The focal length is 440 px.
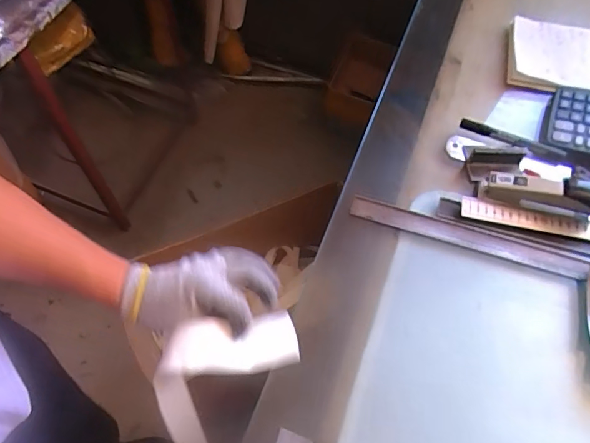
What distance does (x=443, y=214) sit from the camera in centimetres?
58.5

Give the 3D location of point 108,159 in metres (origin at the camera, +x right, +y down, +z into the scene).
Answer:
(-0.748, -0.245, 1.772)

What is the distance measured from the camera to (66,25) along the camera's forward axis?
4.087 ft

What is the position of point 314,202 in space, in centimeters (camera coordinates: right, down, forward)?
(3.9, -3.9, 93.7)

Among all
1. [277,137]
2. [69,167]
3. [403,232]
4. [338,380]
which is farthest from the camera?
[277,137]

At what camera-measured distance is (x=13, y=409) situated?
1.235 feet

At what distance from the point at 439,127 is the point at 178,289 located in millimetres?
449

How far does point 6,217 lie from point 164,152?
4.628 feet

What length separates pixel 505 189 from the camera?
56.8cm

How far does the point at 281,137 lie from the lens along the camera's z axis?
1.846 meters

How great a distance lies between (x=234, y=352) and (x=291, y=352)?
63mm

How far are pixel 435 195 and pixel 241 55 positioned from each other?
1.330 meters

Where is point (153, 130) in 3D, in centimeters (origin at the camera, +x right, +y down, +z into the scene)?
(-55.0, -35.0, 171.9)

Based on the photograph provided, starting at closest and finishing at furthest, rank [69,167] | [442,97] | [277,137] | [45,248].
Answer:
[45,248] < [442,97] < [69,167] < [277,137]

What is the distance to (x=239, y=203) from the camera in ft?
4.789

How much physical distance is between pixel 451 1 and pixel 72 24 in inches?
39.62

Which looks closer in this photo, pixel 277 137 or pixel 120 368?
pixel 120 368

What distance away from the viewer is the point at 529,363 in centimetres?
50.2

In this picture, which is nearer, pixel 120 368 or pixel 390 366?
pixel 390 366

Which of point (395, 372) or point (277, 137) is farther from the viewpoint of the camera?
point (277, 137)

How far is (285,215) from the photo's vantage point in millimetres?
965

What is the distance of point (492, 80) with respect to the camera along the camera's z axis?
729mm

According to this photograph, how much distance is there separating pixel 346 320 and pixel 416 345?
0.082m
